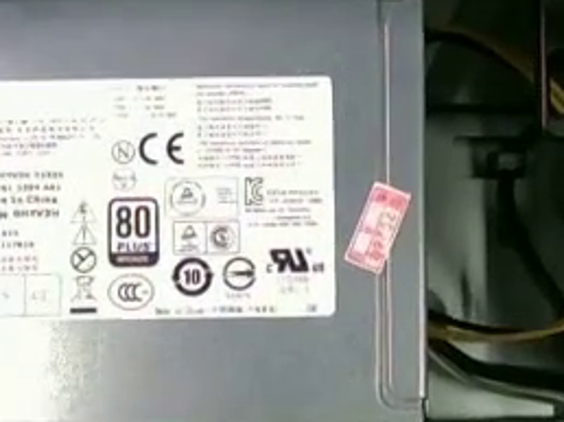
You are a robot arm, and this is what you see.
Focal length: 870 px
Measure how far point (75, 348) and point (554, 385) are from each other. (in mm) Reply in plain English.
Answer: approx 190 millimeters
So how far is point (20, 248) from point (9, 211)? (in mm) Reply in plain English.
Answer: ~7 millimeters
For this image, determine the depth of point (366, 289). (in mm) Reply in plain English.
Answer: About 152 millimeters.
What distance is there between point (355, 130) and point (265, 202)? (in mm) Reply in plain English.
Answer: Straight line: 20 millimeters.
